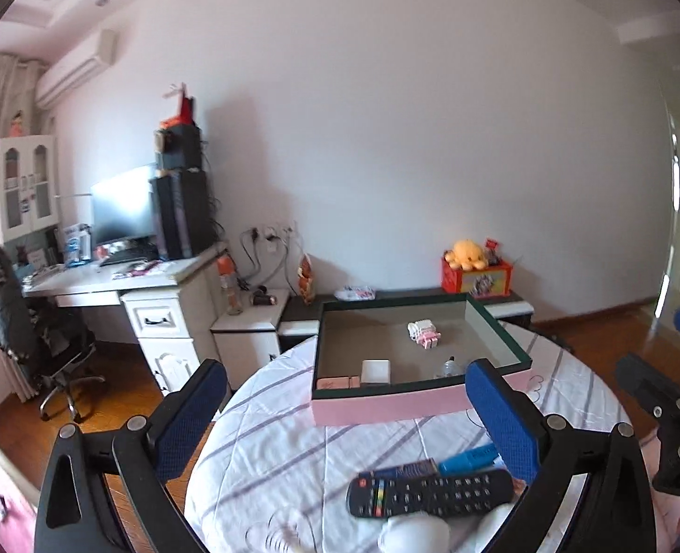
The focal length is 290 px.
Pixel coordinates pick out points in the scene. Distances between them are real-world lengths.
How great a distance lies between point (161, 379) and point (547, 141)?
2.402 m

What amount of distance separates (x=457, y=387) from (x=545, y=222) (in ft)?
5.278

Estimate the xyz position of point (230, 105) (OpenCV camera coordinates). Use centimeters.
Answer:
(-56.0, -86.5, 120.2)

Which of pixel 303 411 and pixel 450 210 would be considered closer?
pixel 303 411

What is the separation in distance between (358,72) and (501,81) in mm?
814

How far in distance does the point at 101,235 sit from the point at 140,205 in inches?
14.55

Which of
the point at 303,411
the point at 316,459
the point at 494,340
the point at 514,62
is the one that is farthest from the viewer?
the point at 514,62

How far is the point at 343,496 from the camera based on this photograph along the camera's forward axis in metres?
0.220

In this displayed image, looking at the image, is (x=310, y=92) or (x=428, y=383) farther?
(x=310, y=92)

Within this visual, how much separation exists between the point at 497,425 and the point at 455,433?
26.0 cm

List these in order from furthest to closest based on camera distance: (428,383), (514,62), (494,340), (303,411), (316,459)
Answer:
(514,62)
(494,340)
(303,411)
(428,383)
(316,459)

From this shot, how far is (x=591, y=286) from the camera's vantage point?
1.524 m

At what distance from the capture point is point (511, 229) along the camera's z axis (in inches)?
55.47

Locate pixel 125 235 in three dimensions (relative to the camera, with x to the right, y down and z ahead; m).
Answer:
(-1.156, -0.224, 1.229)

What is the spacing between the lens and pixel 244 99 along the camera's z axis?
3.918ft

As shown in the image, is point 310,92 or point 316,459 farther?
point 310,92

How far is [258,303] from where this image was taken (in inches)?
51.85

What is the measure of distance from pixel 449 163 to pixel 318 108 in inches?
27.75

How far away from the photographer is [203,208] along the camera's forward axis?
121.1 centimetres

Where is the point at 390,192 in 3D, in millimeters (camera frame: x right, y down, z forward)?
(246, -409, 1357)

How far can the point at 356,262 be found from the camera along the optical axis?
1.467m

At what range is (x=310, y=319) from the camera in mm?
1256

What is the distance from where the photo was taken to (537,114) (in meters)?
1.189
